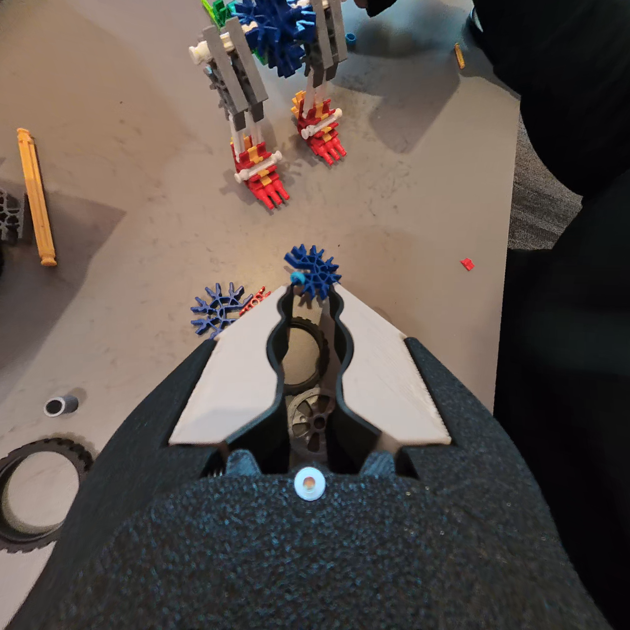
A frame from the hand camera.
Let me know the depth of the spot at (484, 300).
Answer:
19.3cm.
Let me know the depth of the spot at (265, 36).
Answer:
11.7cm.
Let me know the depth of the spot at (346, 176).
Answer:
19.5cm.
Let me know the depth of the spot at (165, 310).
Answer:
15.2cm.
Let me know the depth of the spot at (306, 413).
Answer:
15.4cm.
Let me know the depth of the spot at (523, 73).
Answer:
23.4cm.
